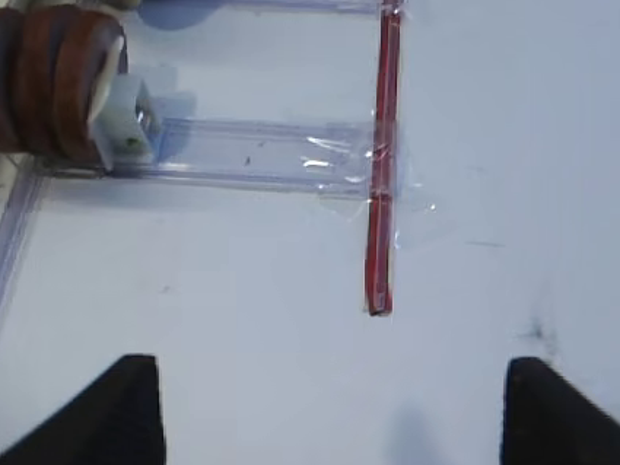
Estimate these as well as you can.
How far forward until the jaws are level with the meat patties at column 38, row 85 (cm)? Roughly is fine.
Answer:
Roughly 19 cm
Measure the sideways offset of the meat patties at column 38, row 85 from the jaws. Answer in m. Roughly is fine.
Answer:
Left by 0.12 m
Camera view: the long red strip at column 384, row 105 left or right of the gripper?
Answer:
Right
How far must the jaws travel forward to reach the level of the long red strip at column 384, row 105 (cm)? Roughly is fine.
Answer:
Roughly 26 cm
